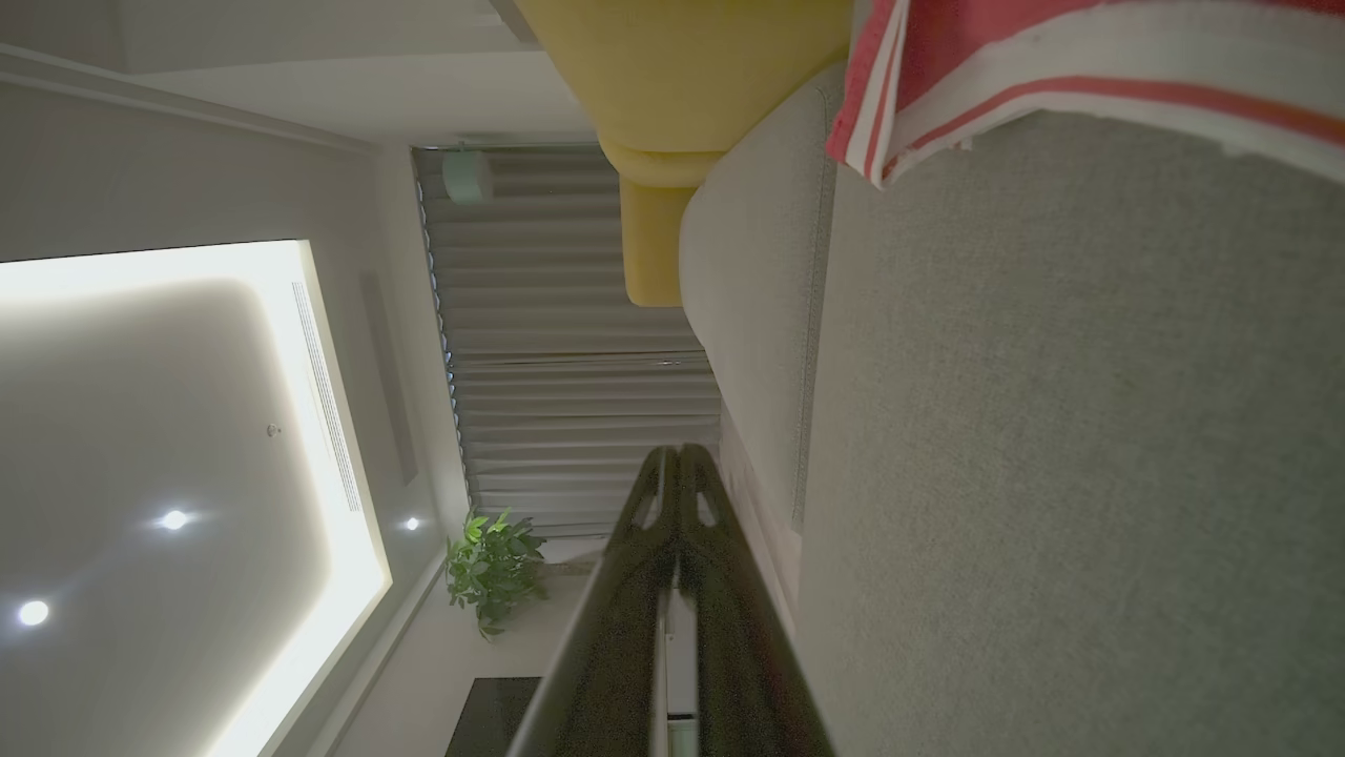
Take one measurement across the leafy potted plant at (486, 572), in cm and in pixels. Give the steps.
Real span ≈ 70.0 cm
Edge pixels: (451, 601), (534, 536)
Span in pixels = sqrt((534 - 451)^2 + (601 - 536)^2) = 105 px
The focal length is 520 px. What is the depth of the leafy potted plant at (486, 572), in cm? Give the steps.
Depth = focal length * real span / span in pixels = 520 * 70.0 / 105 = 346.7 cm
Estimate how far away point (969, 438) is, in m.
0.195
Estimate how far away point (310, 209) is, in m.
2.736
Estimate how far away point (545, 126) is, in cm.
277.7
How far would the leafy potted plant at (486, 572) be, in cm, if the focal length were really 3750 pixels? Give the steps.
Depth = focal length * real span / span in pixels = 3750 * 70.0 / 105 = 2500.0 cm
